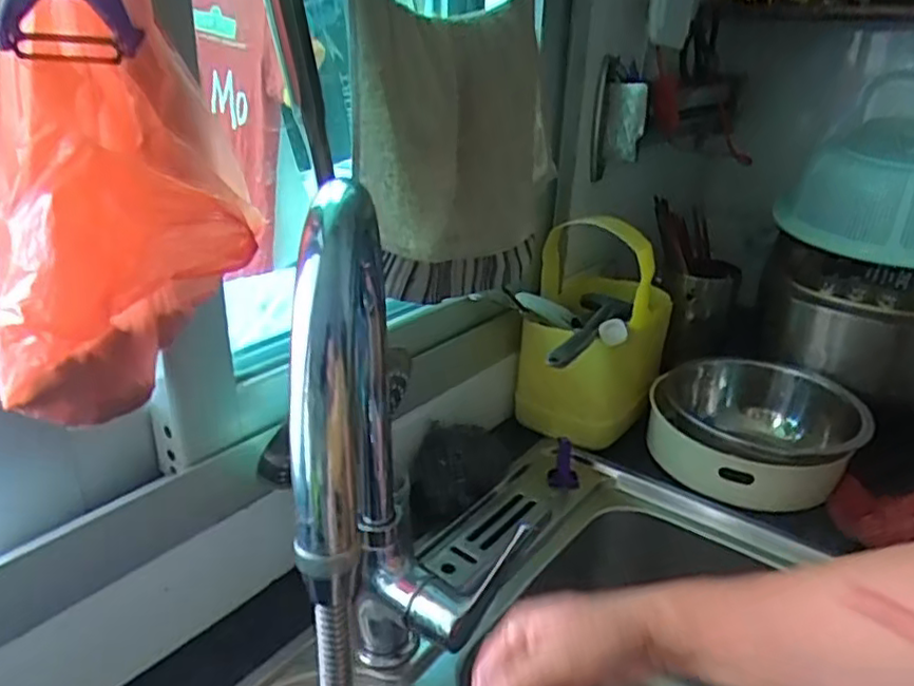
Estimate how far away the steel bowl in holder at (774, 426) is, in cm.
75.9
